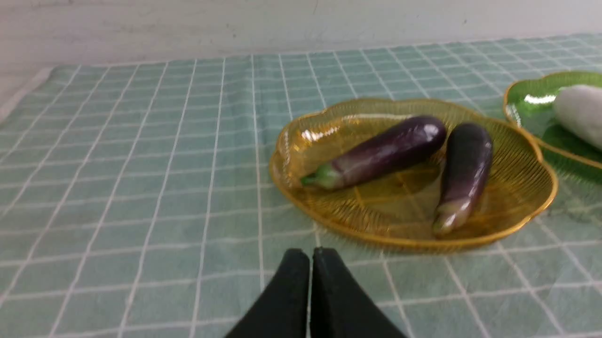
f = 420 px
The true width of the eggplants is 4cm.
